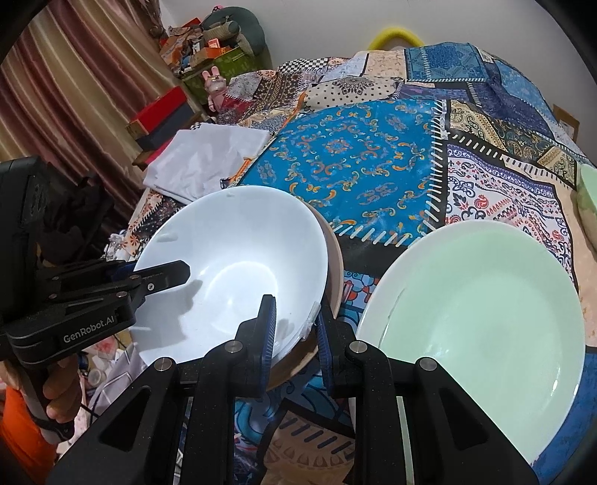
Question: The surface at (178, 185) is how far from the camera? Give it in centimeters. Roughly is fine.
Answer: Approximately 62cm.

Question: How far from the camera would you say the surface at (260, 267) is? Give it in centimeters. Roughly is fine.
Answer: Somewhere near 17cm.

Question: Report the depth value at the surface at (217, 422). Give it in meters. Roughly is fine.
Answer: The surface at (217, 422) sits about 0.04m away.

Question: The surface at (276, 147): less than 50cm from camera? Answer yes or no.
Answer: Yes.

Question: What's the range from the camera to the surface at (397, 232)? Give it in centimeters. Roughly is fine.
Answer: About 18cm from the camera.

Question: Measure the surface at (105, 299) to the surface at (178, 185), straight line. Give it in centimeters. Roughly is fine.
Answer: I get 62cm.

